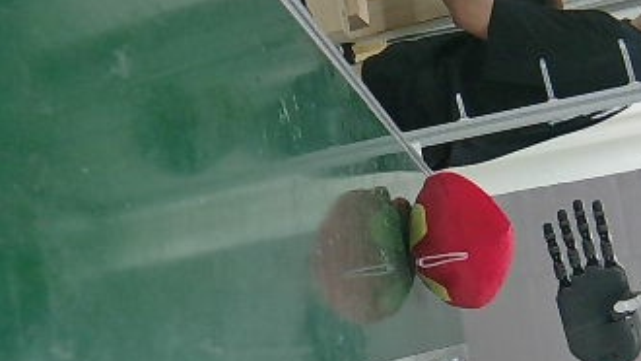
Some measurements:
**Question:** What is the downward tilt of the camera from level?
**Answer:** approx. 12°

